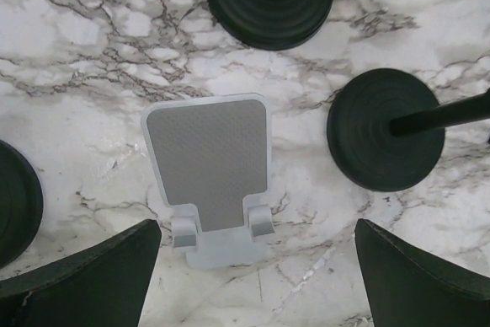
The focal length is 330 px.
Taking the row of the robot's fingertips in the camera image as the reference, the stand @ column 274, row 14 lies above it.
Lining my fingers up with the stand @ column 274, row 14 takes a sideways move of 0.8 cm to the right.
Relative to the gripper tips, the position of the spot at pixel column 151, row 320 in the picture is lower.
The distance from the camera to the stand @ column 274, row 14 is 27.4 cm.
